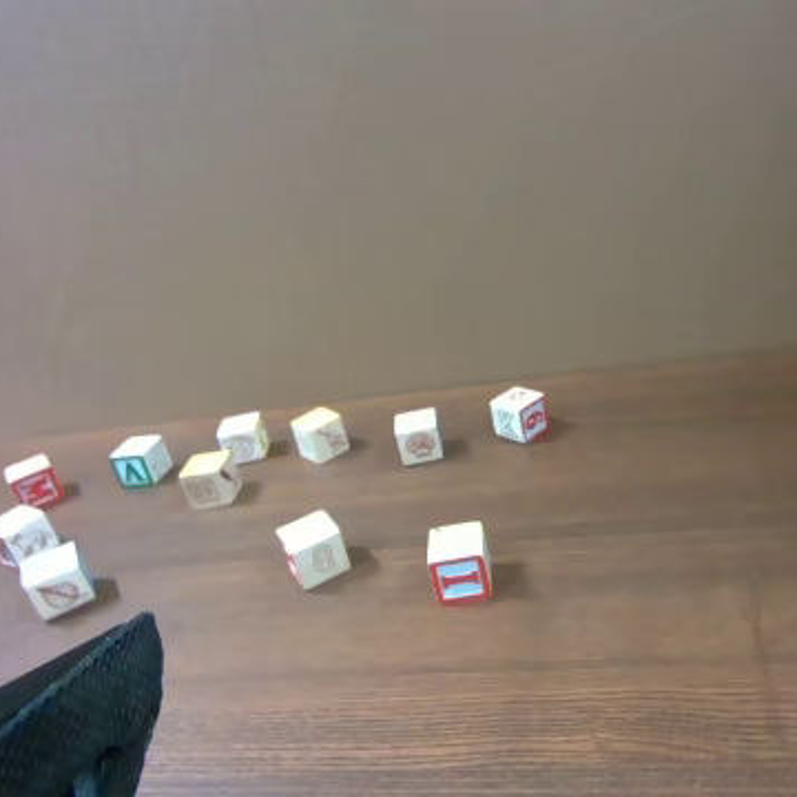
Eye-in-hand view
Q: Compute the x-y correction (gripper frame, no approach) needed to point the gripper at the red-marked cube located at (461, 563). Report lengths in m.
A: Left: 0.026 metres and down: 0.163 metres
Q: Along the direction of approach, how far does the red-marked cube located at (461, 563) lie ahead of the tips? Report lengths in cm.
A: 23.3 centimetres
